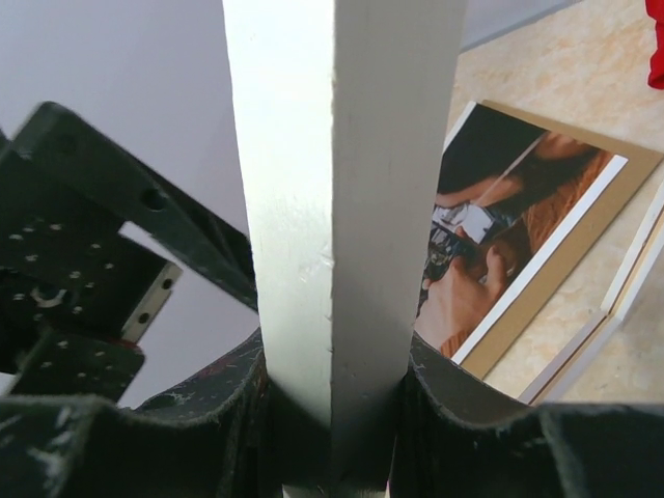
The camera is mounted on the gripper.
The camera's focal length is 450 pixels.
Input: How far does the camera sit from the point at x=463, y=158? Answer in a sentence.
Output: The point at x=463, y=158 lies at roughly 647 mm from the camera.
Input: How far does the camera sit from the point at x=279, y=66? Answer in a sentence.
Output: The point at x=279, y=66 lies at roughly 65 mm from the camera.
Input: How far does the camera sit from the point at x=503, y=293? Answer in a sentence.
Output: The point at x=503, y=293 lies at roughly 490 mm from the camera.
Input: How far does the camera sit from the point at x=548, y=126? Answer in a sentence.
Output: The point at x=548, y=126 lies at roughly 532 mm from the camera.
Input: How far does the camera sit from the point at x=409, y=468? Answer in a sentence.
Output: The point at x=409, y=468 lies at roughly 90 mm from the camera.
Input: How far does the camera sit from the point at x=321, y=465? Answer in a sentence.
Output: The point at x=321, y=465 lies at roughly 101 mm from the camera.
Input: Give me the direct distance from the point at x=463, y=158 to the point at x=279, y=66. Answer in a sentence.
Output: distance from the point at x=463, y=158 to the point at x=279, y=66 is roughly 623 mm
